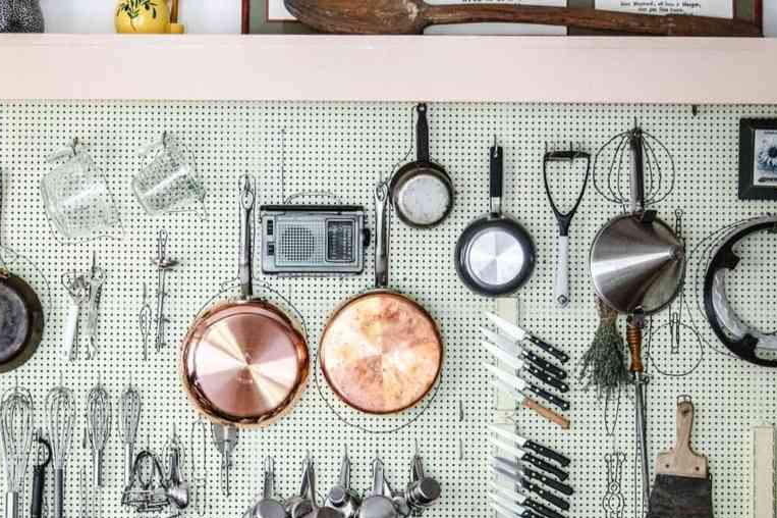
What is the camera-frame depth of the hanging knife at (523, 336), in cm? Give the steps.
Edge pixels: (487, 319), (569, 359)
Physical span parallel to the image plane ≈ 21.5 cm
Span in pixels = √((569 − 487)² + (359 − 319)²) = 91 px
Focal length ≈ 1520 px
Depth = focal length × physical span ÷ span in pixels = 1520 × 21.5 ÷ 91 = 359.1 cm
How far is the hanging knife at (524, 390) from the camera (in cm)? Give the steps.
Edge pixels: (487, 366), (569, 408)
Physical span parallel to the image plane ≈ 21.8 cm
Span in pixels = √((569 − 487)² + (408 − 366)²) = 92 px
Depth = focal length × physical span ÷ span in pixels = 1520 × 21.8 ÷ 92 = 360.2 cm
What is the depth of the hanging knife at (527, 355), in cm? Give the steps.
Edge pixels: (486, 330), (566, 379)
Physical span parallel to the image plane ≈ 22.1 cm
Span in pixels = √((566 − 486)² + (379 − 330)²) = 94 px
Depth = focal length × physical span ÷ span in pixels = 1520 × 22.1 ÷ 94 = 357.4 cm
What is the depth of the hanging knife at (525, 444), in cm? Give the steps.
Edge pixels: (491, 428), (569, 466)
Physical span parallel to the image plane ≈ 20.2 cm
Span in pixels = √((569 − 491)² + (466 − 428)²) = 87 px
Depth = focal length × physical span ÷ span in pixels = 1520 × 20.2 ÷ 87 = 352.9 cm
